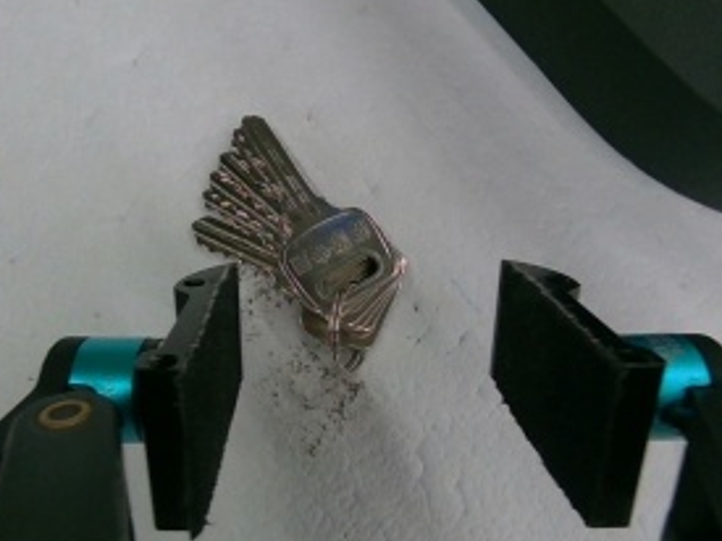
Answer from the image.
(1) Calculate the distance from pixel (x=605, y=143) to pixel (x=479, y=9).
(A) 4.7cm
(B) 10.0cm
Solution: (A)
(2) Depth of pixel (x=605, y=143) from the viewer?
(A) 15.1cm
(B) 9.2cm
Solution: (A)
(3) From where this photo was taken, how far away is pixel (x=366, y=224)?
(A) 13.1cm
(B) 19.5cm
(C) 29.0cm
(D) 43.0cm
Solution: (A)
